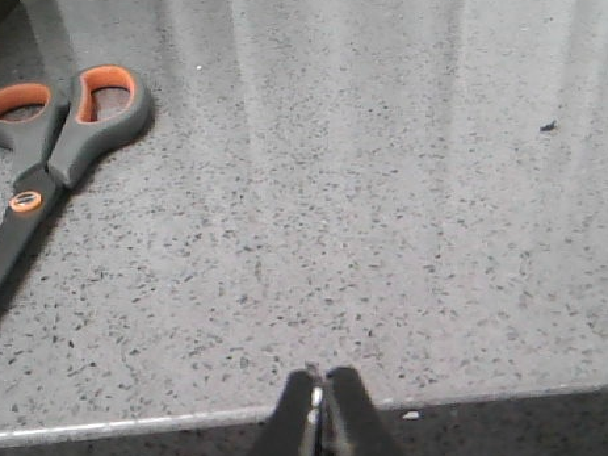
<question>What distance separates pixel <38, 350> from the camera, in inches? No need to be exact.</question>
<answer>Around 7 in</answer>
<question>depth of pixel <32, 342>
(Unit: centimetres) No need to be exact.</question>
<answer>Around 19 cm</answer>
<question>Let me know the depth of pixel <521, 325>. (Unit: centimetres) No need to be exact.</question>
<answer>Around 18 cm</answer>
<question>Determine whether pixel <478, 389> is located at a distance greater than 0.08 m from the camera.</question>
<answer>Yes</answer>
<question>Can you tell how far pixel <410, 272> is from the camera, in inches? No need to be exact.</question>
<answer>Around 8 in</answer>
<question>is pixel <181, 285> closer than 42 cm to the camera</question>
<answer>Yes</answer>
